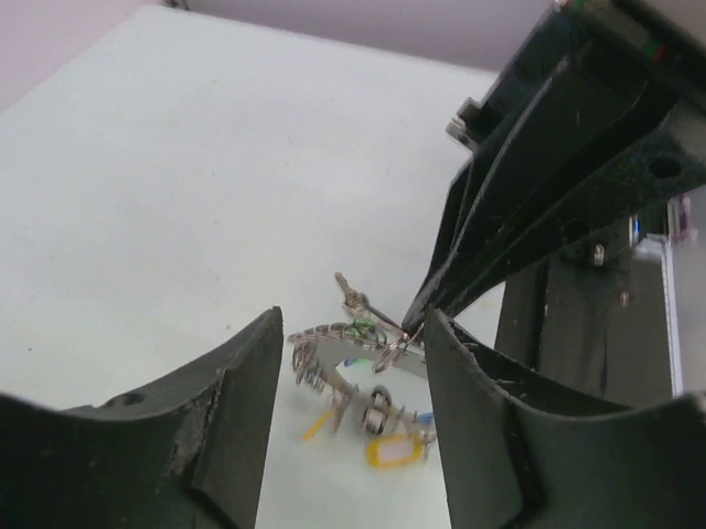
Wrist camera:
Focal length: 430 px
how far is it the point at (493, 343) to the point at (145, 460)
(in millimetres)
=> 399
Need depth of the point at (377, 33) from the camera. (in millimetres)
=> 741
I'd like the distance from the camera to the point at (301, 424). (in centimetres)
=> 36.4
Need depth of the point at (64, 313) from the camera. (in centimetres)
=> 41.7
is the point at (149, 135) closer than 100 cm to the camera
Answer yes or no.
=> yes
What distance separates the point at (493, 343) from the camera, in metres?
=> 0.416
